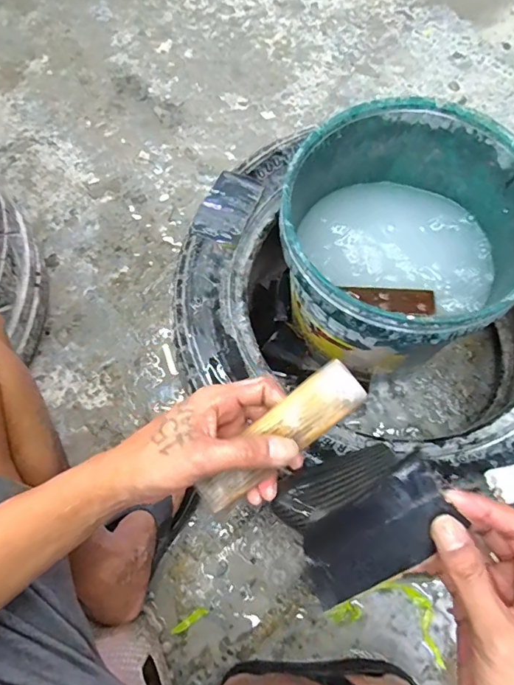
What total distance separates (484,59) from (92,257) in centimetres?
102.7

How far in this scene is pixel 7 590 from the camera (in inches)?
12.22

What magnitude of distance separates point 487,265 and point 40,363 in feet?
2.458

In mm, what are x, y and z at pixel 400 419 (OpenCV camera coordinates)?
(240, 128, 748)

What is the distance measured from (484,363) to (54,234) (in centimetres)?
86.7

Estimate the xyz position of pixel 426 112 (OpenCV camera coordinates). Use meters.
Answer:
(0.218, -0.296, 0.577)

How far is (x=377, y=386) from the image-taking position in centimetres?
76.5

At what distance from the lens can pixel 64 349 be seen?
2.694 ft

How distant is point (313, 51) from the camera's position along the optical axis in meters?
1.097

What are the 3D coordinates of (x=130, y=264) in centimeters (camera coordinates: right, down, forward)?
(-25.1, -15.6, 89.1)

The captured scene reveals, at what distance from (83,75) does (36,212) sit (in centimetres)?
41.4

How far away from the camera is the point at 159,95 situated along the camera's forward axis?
107.0 cm

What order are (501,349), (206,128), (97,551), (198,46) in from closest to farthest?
(97,551), (501,349), (206,128), (198,46)

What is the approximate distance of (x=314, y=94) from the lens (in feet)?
3.388

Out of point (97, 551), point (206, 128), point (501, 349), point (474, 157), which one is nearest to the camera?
point (97, 551)

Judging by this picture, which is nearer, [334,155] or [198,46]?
[334,155]

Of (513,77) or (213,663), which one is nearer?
(213,663)

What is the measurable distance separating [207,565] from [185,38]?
120.8 cm

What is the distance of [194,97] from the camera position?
1.058 metres

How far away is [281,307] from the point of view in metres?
0.764

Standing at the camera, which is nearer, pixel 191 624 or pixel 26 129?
pixel 191 624

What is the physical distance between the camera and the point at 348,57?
108.1cm

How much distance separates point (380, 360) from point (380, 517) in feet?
1.150
